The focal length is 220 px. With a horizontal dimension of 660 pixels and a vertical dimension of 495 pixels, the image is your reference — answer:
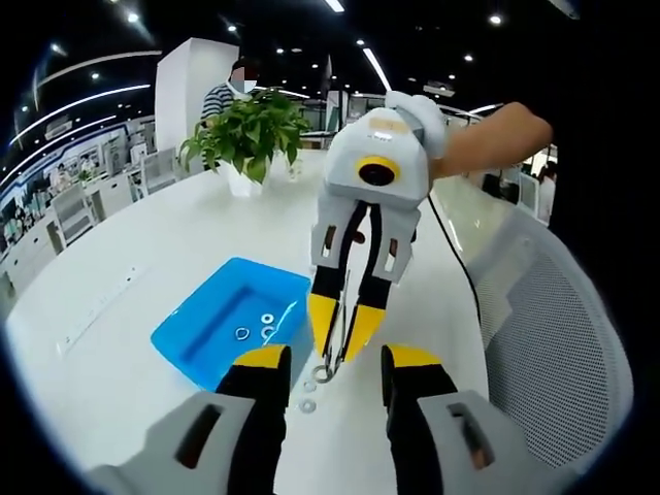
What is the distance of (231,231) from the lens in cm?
45.1

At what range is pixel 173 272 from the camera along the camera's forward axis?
314 mm

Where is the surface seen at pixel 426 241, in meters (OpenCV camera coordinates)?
(0.206, -0.014, 0.457)

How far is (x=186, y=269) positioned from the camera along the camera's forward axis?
325mm

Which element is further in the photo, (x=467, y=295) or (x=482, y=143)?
(x=467, y=295)

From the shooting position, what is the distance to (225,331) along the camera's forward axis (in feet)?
0.757

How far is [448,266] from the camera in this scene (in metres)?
0.378

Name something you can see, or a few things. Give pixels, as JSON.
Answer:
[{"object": "washer", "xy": [322, 374]}]

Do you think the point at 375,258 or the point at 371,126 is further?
the point at 375,258

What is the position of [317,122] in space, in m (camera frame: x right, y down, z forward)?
(-0.470, -3.409, 5.185)

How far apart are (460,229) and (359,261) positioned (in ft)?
8.611

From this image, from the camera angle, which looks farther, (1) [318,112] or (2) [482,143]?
(1) [318,112]

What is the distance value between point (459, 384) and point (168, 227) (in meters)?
0.681

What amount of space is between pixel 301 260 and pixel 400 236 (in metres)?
0.238

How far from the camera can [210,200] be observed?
2.047ft

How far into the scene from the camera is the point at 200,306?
0.222 metres

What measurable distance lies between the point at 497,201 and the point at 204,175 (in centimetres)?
539.6

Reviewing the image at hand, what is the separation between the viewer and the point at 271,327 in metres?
0.244
